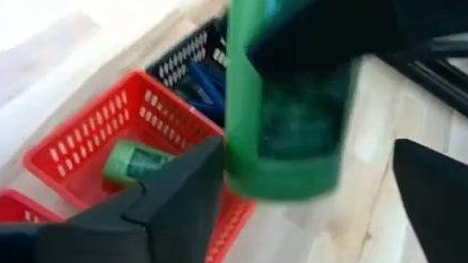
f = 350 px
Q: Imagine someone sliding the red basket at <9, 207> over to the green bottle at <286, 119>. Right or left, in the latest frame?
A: right
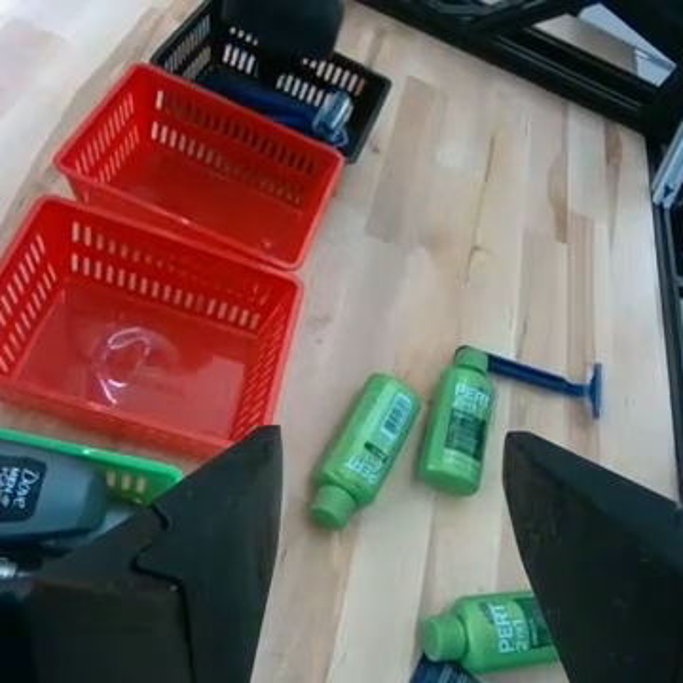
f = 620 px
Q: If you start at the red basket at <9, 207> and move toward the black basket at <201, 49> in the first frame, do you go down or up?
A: up
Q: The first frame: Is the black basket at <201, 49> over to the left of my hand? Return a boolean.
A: true
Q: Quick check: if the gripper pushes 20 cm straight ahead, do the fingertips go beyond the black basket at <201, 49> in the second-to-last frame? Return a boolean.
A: false
